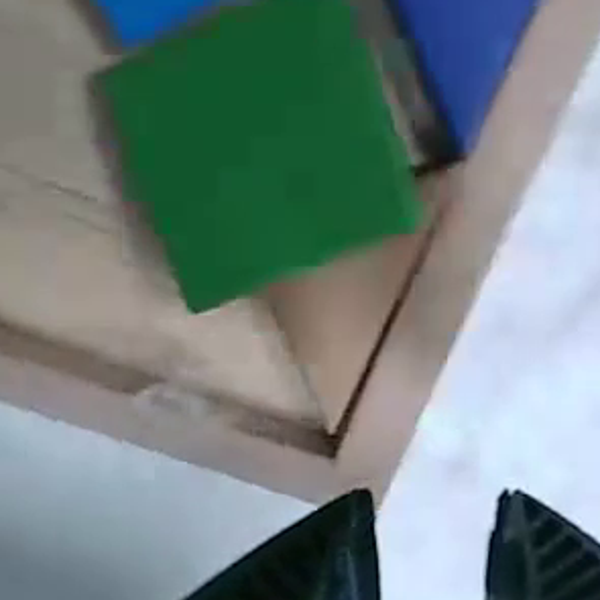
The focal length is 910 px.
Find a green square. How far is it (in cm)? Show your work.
Pixel: (259, 143)
Endpoints: (209, 20), (304, 267)
Apparent size = √((304 - 209)² + (267 - 20)²) = 265 px
Physical size ≈ 3.4 cm
Distance = focal length · physical size / apparent size = 910 · 3.4 / 265 = 11.7 cm
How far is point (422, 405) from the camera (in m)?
0.147
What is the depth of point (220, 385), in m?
0.156
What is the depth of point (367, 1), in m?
0.124
